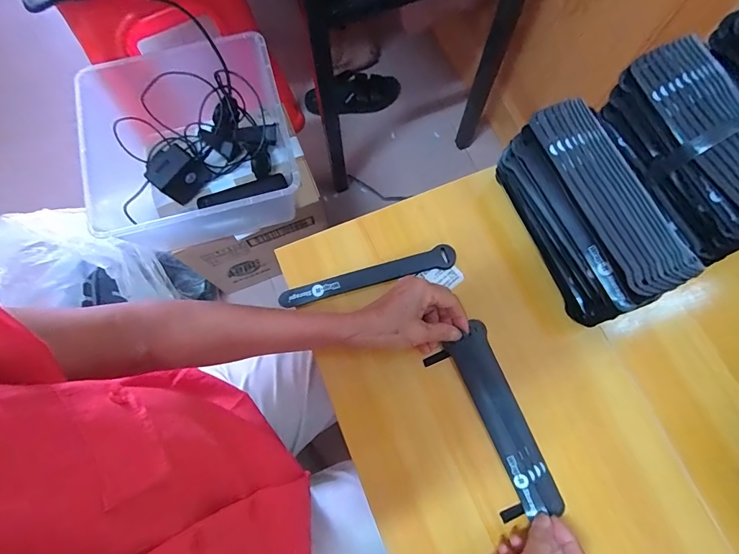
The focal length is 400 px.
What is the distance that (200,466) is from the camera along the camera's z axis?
11.68 inches

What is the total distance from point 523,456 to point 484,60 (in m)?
0.77

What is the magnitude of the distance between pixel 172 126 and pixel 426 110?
27.35 inches

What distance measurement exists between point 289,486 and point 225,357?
0.15 metres

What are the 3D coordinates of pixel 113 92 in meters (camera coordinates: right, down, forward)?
(-0.431, -0.311, 0.672)

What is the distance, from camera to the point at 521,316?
508 mm

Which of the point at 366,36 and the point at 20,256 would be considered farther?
the point at 366,36

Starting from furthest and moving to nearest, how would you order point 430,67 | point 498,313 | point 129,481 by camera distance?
point 430,67, point 498,313, point 129,481

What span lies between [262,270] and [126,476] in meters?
0.71

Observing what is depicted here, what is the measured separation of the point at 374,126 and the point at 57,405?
1038 mm

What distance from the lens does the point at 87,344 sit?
0.31 meters

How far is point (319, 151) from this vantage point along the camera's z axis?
1.09 metres

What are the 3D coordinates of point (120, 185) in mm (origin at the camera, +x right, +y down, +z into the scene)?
(-491, -181, 786)

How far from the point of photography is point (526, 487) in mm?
385

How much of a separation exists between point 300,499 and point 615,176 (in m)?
0.45

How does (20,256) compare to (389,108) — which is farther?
(389,108)

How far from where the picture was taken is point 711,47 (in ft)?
1.38

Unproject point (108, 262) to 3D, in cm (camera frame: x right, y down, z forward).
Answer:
(-51.1, -2.9, 77.9)

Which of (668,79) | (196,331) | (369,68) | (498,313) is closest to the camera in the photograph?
(196,331)

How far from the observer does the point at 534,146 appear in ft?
1.32

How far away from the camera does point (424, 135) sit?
1.12 meters

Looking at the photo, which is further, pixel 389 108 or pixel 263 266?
pixel 389 108

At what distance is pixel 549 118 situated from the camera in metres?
0.39
